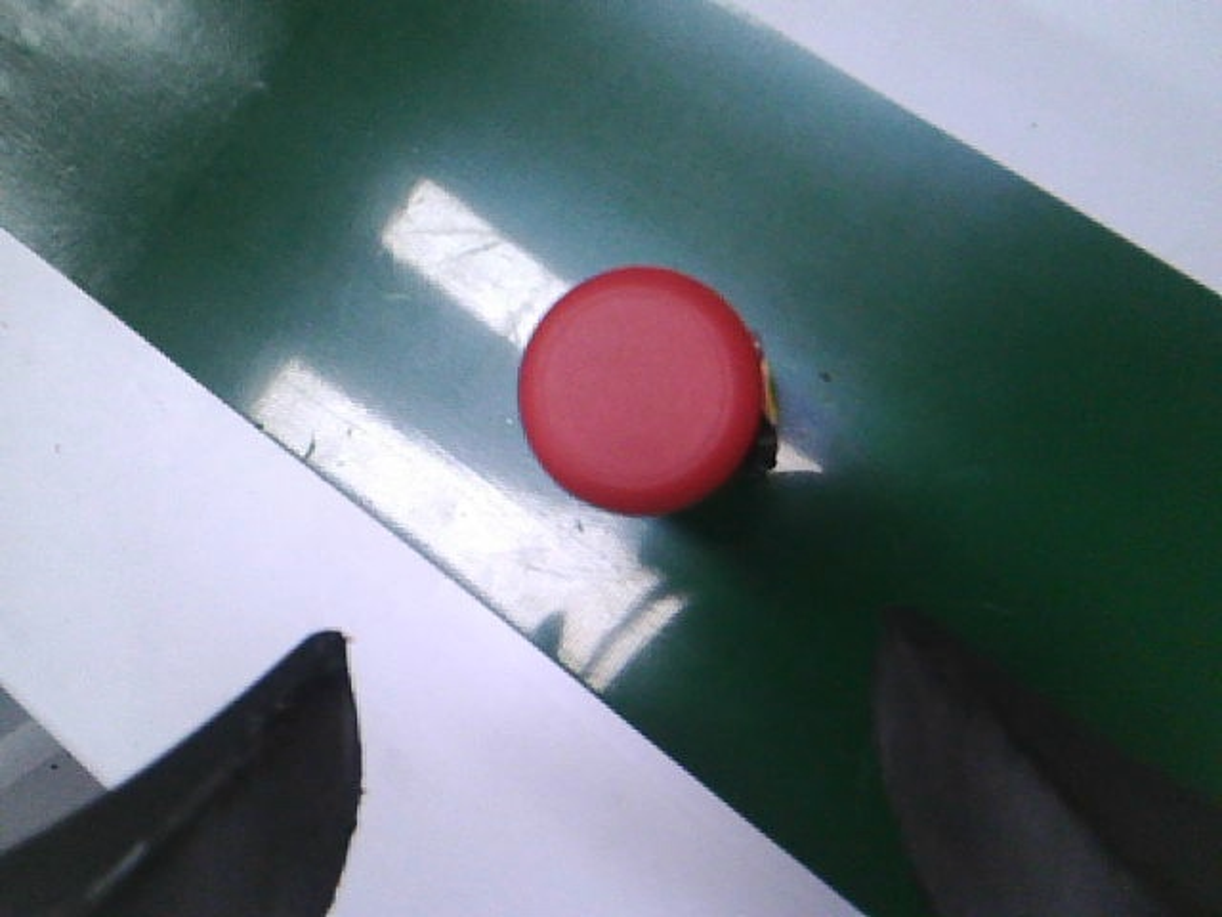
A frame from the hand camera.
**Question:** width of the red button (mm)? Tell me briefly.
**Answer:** Close to 31 millimetres.

